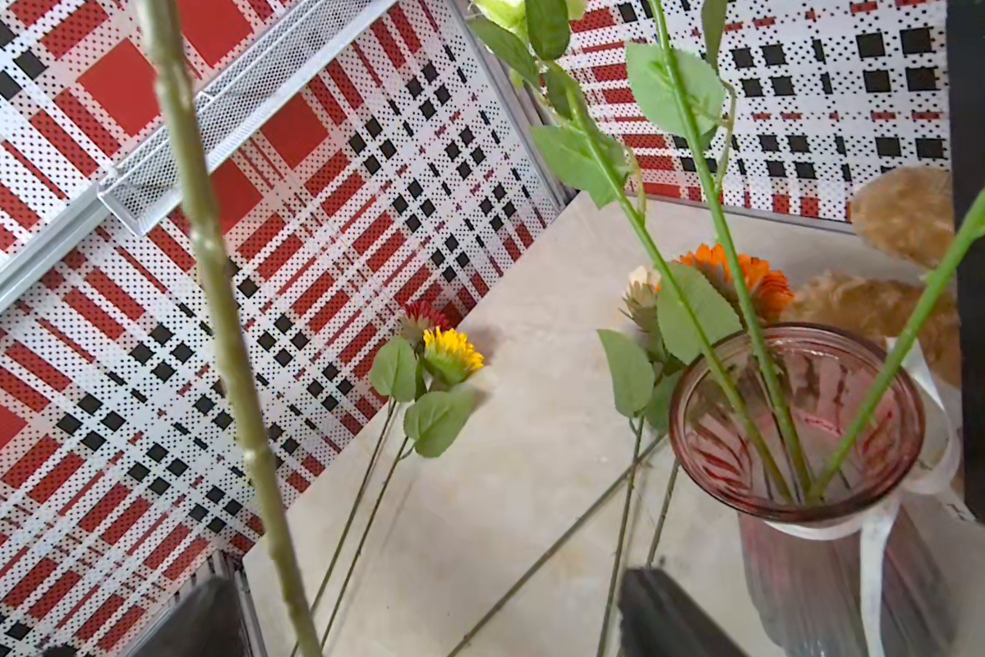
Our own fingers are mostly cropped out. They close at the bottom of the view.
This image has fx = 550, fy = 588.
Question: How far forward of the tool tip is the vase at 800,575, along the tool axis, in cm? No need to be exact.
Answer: Around 14 centimeters forward.

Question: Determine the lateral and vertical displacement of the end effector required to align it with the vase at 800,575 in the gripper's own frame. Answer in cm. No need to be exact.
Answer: Shift 19 centimeters right and 16 centimeters down.

